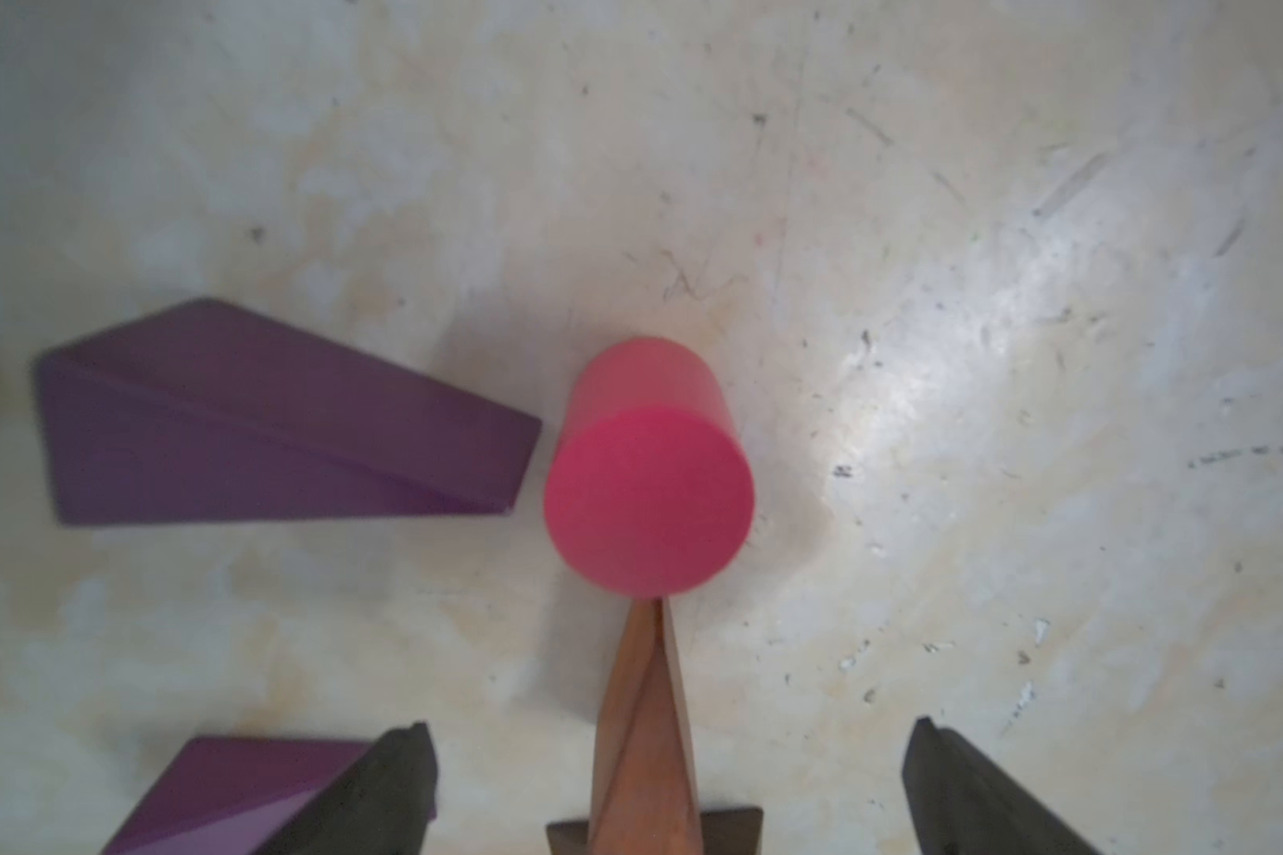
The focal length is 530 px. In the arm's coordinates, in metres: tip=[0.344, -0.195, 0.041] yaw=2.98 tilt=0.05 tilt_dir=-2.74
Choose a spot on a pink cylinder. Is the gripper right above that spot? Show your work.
Pink cylinder: pixel (649, 483)
Going straight down, the gripper lands at: (655, 732)
Error right in the image ≈ 0.000 m
Error up in the image ≈ 0.051 m
Image right, in the arm's axes = (cos(yaw), sin(yaw)) = (cos(2.98), sin(2.98)) = (-0.987, 0.161)
Image up, in the arm's axes = (-sin(yaw), cos(yaw)) = (-0.161, -0.987)
Move = error right × image right + error up × image up = 0.000 × (-0.987, 0.161) + 0.051 × (-0.161, -0.987) = (-0.008, -0.050) m
Target = tip + move = (0.344, -0.195) + (-0.008, -0.050) = (0.336, -0.245) m
Distance to move = √((-0.008)² + (-0.050)²) = 0.051 m
Lined up (within 0.02 m)? 0.051 ≥ 0.02, so no
